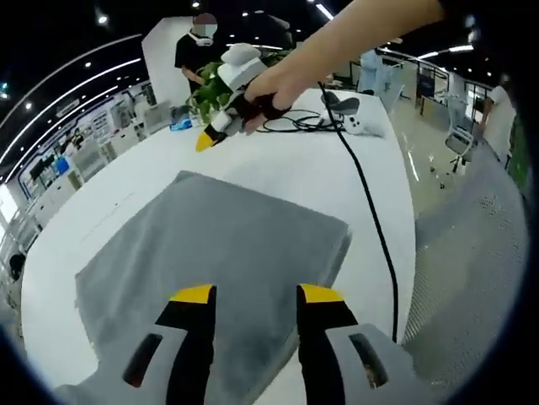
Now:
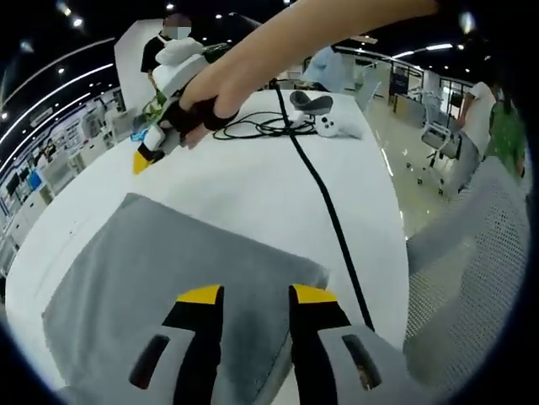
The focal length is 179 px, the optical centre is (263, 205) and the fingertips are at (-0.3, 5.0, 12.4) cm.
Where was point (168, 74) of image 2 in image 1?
[232, 72]
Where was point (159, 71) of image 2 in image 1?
[224, 69]
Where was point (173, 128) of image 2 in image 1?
[238, 115]
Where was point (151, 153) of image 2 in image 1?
[216, 134]
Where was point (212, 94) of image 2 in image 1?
[273, 90]
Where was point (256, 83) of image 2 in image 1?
[311, 82]
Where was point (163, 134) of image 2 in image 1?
[230, 119]
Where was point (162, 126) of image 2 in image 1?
[230, 113]
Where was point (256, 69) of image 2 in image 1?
[311, 70]
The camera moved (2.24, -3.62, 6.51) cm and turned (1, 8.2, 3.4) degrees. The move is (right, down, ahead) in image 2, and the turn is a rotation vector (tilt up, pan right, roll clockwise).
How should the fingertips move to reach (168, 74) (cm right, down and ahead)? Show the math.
Same point in image 1: (232, 72)
Lens distortion: too large to triangulate
Estimated depth ≈ 14.4 cm
Right of the camera ≈ -11.2 cm
Down from the camera ≈ -15.2 cm
From the fingertips = (right, down, depth) - fingertips = (-11.2, -15.2, 14.4) - (-0.3, 5.0, 12.4) = (-10.9, -20.2, 2.0) cm
Between the fingers? no
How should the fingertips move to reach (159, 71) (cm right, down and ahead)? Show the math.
Same point in image 1: (224, 69)
Lens distortion: too large to triangulate
Estimated depth ≈ 14.4 cm
Right of the camera ≈ -12.8 cm
Down from the camera ≈ -16.4 cm
From the fingertips = (right, down, depth) - fingertips = (-12.8, -16.4, 14.4) - (-0.3, 5.0, 12.4) = (-12.5, -21.4, 2.0) cm
Between the fingers? no
